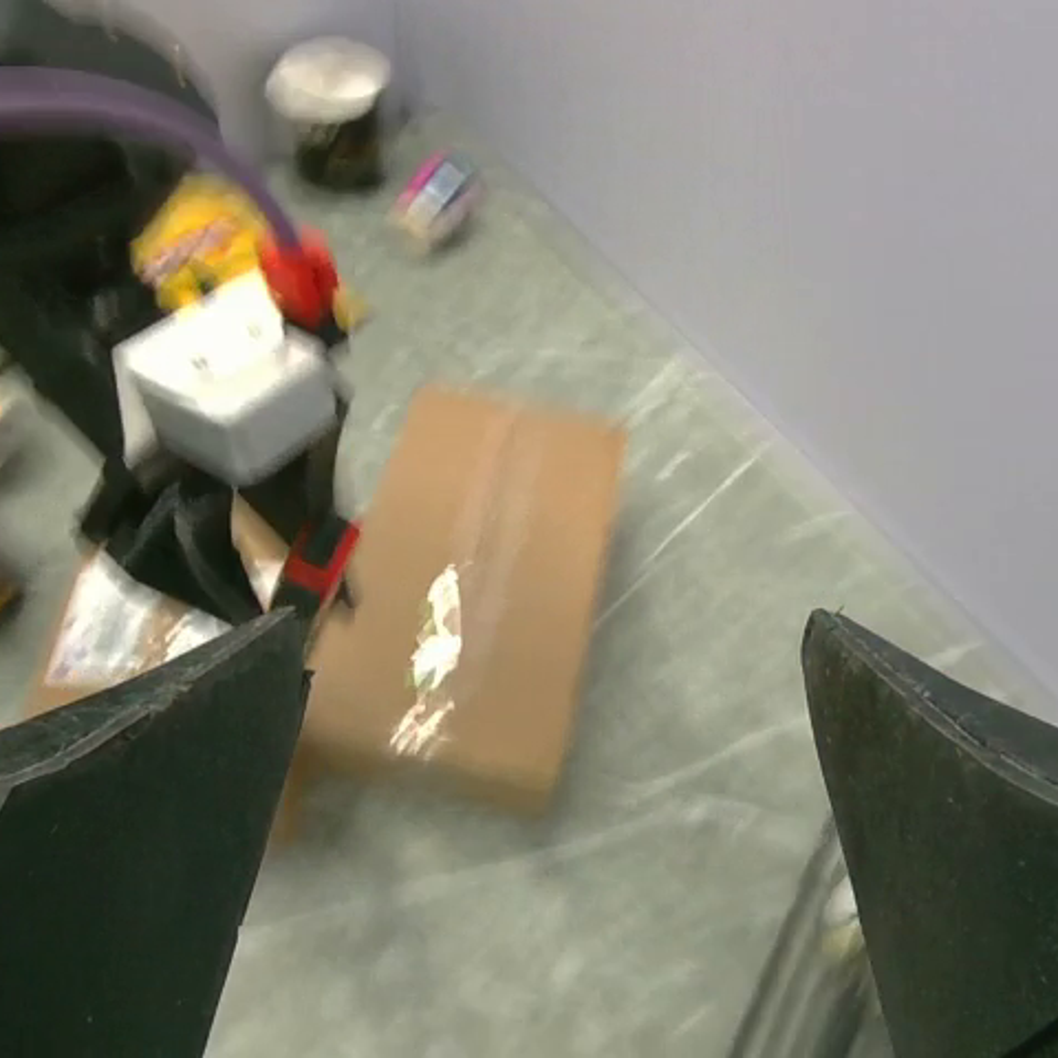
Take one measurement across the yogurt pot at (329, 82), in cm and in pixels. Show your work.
Physical size ≈ 9.6 cm
Opposite edges: (275, 110), (380, 117)
Size in the image = sqrt((380 - 275)^2 + (117 - 110)^2) = 105 px
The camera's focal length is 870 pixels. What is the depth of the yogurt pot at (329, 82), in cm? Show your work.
Depth = focal length * physical size / size in the image = 870 * 9.6 / 105 = 79.5 cm
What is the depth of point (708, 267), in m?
0.750
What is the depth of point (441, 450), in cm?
61.3
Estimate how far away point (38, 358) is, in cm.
29.9
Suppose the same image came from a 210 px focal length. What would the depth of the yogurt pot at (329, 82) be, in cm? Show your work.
Depth = focal length * physical size / size in the image = 210 * 9.6 / 105 = 19.2 cm
